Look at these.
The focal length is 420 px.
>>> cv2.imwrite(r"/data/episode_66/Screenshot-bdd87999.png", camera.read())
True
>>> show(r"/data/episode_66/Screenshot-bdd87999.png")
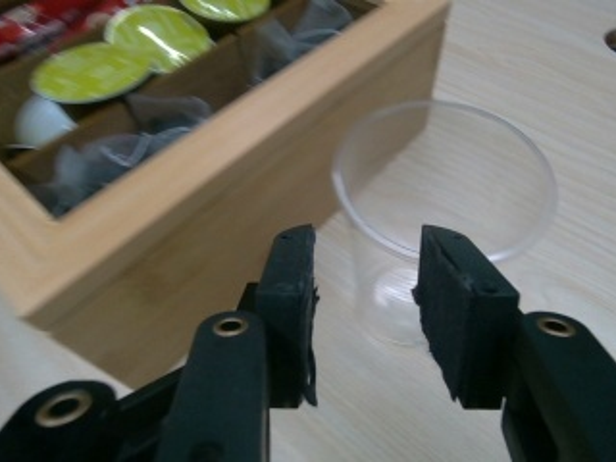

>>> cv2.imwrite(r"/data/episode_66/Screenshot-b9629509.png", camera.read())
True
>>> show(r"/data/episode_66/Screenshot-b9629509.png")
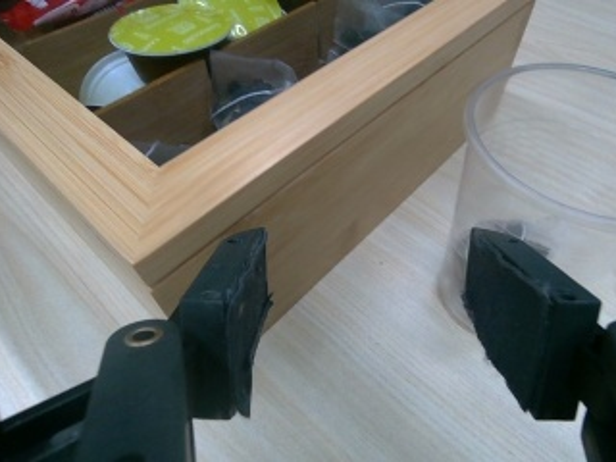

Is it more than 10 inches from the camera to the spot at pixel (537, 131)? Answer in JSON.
{"answer": false}
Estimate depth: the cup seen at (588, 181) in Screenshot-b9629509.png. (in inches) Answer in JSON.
{"answer_in": 6.2}
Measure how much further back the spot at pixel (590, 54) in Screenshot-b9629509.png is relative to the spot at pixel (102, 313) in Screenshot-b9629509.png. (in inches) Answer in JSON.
{"answer_in": 4.6}
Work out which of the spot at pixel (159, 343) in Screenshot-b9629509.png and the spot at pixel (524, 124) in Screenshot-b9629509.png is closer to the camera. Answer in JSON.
{"answer": "spot at pixel (159, 343) in Screenshot-b9629509.png"}
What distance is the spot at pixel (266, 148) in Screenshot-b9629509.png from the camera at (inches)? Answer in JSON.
{"answer_in": 4.9}
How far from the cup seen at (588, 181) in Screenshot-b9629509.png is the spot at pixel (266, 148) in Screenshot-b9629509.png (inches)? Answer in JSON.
{"answer_in": 4.9}
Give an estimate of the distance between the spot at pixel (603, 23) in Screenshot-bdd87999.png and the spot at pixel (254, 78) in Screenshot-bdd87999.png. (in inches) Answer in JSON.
{"answer_in": 12.5}
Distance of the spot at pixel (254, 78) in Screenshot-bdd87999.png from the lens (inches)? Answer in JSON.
{"answer_in": 9.6}
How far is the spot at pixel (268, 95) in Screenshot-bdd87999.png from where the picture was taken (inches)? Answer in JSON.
{"answer_in": 6.8}
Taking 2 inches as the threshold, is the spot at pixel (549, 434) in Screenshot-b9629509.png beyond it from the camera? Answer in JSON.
{"answer": true}
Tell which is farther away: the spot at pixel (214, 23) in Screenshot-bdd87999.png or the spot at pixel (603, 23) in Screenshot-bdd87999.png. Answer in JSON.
{"answer": "spot at pixel (603, 23) in Screenshot-bdd87999.png"}
